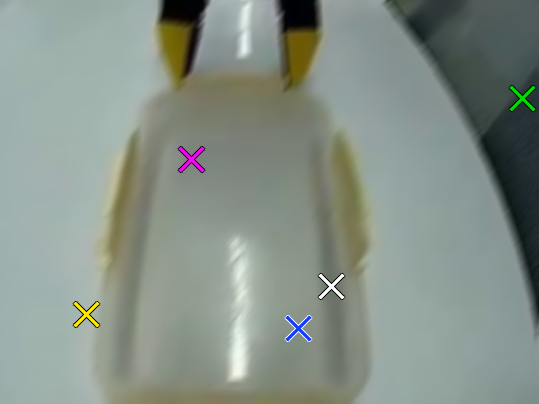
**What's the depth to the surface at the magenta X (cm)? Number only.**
17.8

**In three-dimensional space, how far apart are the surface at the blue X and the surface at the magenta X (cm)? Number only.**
10.2

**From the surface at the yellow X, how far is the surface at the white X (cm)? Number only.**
11.4

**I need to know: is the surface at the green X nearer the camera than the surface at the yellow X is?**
no

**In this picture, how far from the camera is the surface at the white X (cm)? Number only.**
14.5

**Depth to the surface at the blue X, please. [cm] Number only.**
13.3

